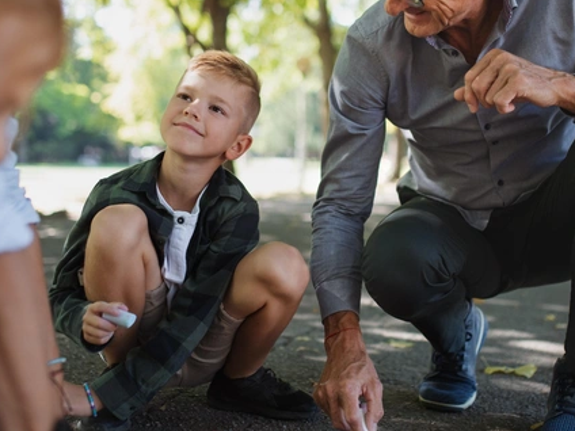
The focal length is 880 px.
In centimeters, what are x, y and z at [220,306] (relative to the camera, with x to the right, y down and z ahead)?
(-19, 27, 258)

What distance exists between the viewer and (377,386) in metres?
2.31

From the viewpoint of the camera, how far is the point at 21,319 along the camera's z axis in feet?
4.53

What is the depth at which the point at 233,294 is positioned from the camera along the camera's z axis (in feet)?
8.33

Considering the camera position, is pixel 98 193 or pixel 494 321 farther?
pixel 494 321

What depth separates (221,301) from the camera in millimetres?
2572

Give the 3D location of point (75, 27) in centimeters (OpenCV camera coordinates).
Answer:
(-38, -33, 157)

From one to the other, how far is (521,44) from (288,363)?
151 centimetres

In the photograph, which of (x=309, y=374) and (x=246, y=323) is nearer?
(x=246, y=323)

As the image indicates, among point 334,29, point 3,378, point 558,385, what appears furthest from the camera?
point 334,29

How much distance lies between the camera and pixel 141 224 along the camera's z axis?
2478mm

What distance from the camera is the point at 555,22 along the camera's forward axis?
9.39 ft

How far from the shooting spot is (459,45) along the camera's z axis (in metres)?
3.00

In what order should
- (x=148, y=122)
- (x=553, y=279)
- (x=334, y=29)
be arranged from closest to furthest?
1. (x=553, y=279)
2. (x=334, y=29)
3. (x=148, y=122)

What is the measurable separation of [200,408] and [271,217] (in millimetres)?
8021

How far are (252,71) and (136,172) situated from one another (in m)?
0.54

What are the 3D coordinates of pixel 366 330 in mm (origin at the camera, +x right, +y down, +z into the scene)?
(390, 561, 4325)

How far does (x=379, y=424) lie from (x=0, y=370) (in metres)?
1.56

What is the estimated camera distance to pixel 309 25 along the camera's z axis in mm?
19003

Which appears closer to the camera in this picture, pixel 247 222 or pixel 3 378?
pixel 3 378

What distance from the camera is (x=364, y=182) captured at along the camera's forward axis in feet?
9.54

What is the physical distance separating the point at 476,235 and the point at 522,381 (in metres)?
0.66

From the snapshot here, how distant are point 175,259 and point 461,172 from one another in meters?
1.10
